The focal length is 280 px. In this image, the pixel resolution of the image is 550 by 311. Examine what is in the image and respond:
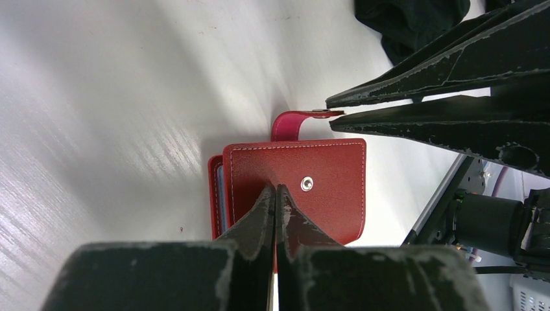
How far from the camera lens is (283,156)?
0.155 m

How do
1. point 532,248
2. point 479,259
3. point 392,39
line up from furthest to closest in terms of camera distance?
point 479,259 → point 532,248 → point 392,39

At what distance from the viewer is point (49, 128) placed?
10.7cm

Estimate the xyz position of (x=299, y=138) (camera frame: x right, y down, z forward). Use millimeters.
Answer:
(13, -11, 185)

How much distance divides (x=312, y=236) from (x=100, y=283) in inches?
2.31

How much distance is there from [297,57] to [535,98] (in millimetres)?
122

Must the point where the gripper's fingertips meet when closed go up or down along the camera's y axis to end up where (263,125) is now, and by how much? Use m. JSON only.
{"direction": "up", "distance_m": 0.037}

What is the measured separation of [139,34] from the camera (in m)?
0.124

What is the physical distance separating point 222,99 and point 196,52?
0.026 m

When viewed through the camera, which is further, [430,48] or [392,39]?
[392,39]

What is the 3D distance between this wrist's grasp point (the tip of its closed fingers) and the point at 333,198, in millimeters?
48

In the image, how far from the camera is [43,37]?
104 millimetres

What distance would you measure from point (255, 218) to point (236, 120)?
75 mm

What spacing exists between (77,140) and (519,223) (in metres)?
0.371

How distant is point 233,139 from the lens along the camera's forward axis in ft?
0.515

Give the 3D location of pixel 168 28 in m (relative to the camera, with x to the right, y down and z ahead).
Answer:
(-0.052, -0.061, 0.132)

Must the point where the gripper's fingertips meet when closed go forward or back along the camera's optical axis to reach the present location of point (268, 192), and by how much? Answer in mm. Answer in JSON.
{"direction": "back", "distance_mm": 22}

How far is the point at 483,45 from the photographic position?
84 millimetres

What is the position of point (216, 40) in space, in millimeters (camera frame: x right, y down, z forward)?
(-33, -61, 146)

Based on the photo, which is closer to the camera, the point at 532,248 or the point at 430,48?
the point at 430,48

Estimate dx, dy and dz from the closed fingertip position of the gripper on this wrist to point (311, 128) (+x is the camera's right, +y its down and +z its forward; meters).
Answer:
(0.024, -0.037, 0.042)

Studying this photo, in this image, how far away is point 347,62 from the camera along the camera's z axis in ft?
0.696

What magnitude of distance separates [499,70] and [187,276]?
10.0cm

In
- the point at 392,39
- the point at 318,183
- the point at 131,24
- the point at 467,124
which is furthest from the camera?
the point at 392,39

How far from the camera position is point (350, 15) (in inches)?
8.29

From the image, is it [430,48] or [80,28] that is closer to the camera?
[80,28]

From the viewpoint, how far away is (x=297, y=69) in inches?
7.15
